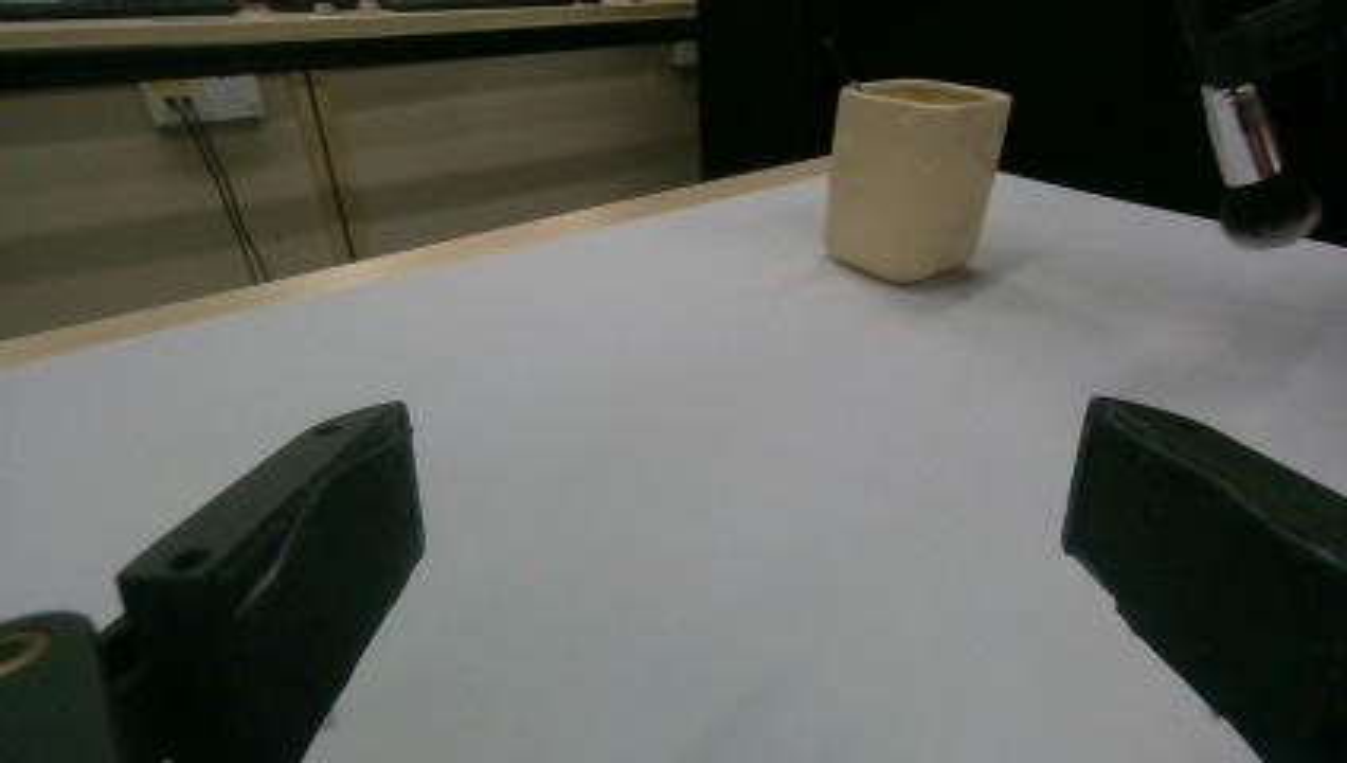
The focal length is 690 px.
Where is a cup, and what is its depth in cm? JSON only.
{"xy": [919, 131], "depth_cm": 38.1}
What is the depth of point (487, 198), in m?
1.592
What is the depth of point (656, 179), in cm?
187.3
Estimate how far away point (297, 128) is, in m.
1.290
